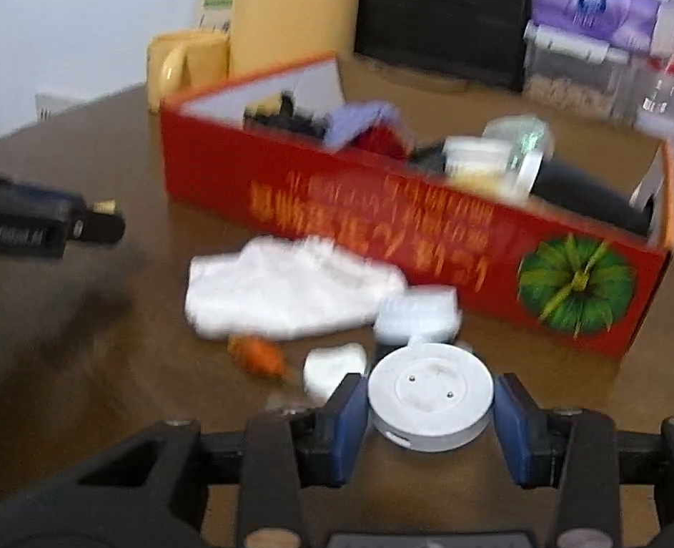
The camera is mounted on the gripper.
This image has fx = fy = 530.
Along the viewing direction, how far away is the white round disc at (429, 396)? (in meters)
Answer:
0.138 m
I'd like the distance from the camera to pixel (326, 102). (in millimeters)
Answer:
504 mm
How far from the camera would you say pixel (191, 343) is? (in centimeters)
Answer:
25.6 cm
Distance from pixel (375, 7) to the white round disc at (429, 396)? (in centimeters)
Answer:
57.5 cm
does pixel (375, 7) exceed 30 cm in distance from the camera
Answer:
Yes
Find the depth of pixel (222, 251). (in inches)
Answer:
12.8 in
